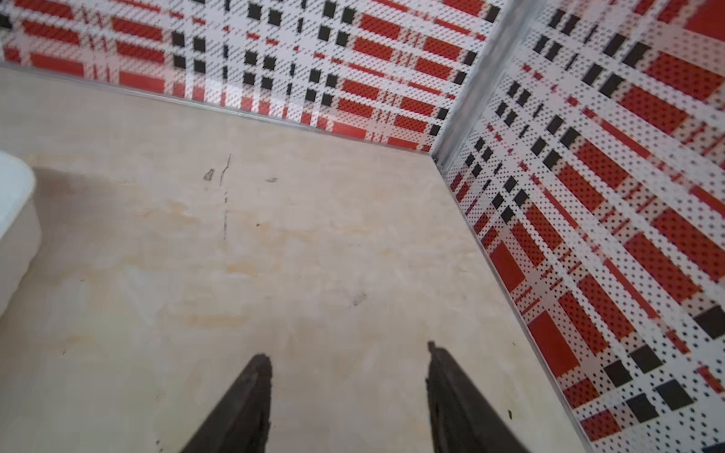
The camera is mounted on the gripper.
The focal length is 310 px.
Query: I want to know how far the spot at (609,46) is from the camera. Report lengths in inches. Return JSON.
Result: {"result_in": 14.2}
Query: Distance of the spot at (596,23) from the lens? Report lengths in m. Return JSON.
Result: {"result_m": 0.377}
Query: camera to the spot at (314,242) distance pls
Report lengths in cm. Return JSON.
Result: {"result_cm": 36.8}
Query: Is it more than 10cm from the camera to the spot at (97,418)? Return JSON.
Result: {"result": true}
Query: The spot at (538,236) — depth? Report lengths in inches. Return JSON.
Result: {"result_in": 17.0}
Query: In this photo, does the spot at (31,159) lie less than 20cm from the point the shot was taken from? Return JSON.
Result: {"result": false}
